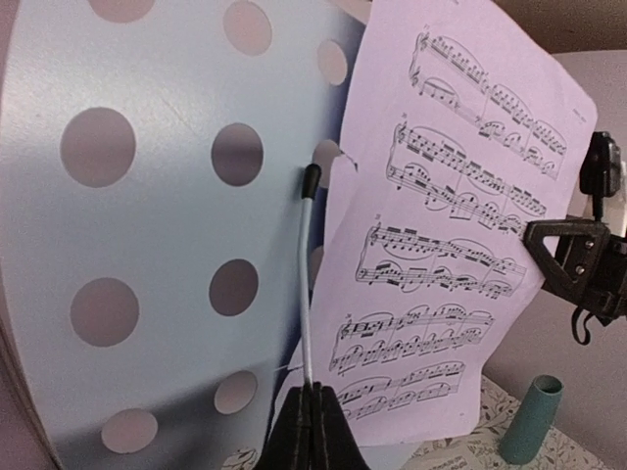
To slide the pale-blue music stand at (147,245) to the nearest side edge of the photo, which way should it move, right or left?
left
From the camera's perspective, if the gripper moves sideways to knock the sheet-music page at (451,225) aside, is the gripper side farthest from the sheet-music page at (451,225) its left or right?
left
